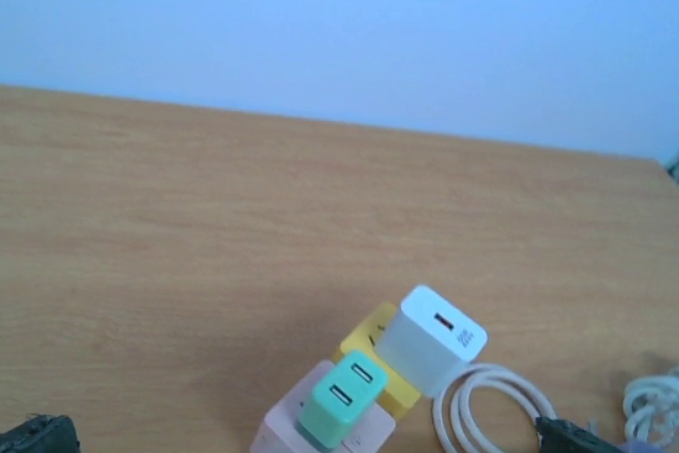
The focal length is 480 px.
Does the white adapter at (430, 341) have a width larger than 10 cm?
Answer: No.
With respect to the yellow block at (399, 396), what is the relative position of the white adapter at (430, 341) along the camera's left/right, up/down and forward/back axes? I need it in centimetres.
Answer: 1.2 cm right, 3.8 cm up, 2.6 cm back.
